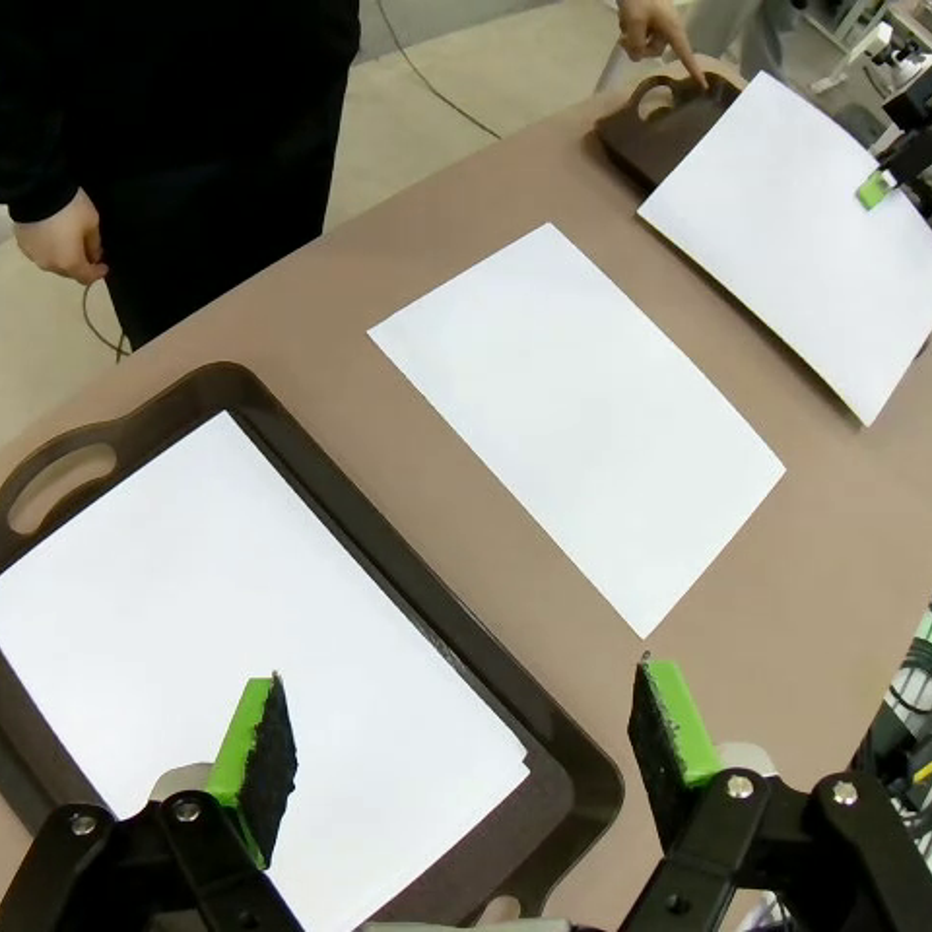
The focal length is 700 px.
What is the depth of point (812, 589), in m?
0.513
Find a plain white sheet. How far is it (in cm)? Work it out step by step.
Pixel: (616, 445)
Edge pixels: (463, 274), (715, 554)
Size in pixels = √((715 - 463)² + (554 - 274)²) = 377 px
Actual size ≈ 29.5 cm
Distance = focal length · actual size / size in pixels = 700 · 29.5 / 377 = 54.8 cm
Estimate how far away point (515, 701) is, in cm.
42.3
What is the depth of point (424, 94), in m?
1.847
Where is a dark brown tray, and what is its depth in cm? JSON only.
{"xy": [548, 824], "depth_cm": 40.5}
